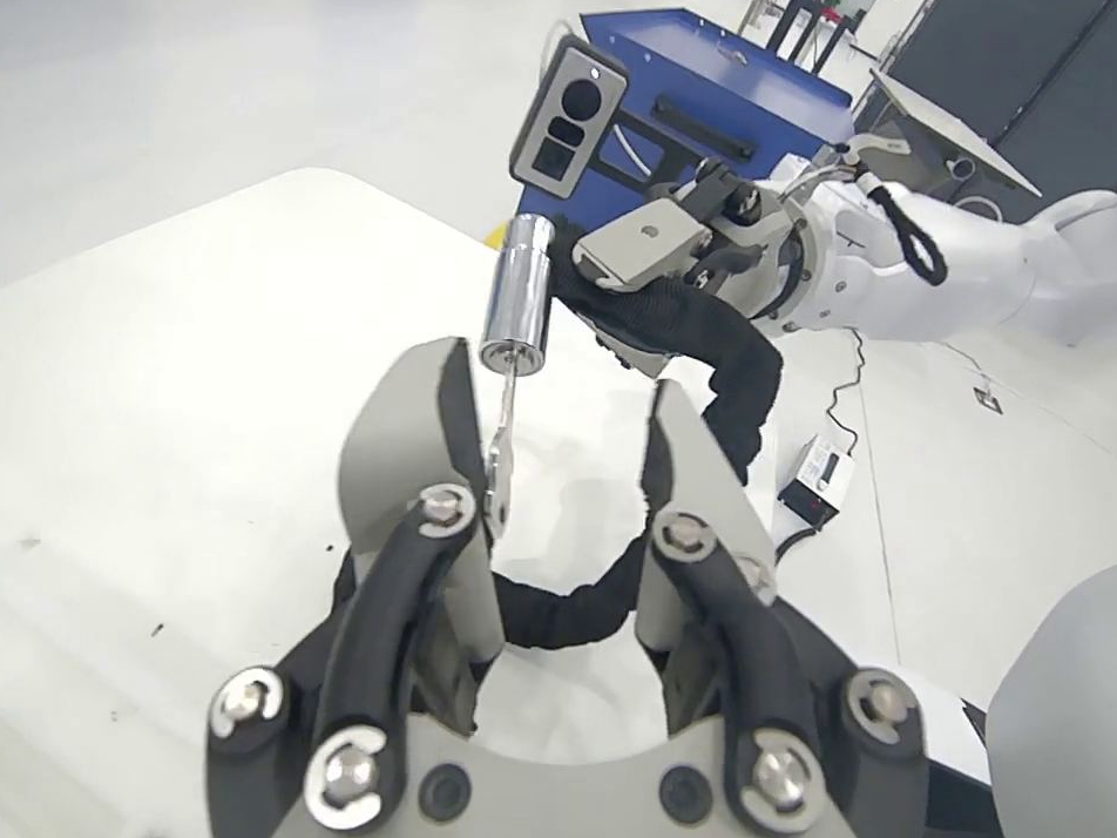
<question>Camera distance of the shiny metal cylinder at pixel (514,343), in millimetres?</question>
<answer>Around 145 mm.</answer>
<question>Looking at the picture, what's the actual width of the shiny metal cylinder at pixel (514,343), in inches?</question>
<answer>That'd be about 0.6 in.</answer>
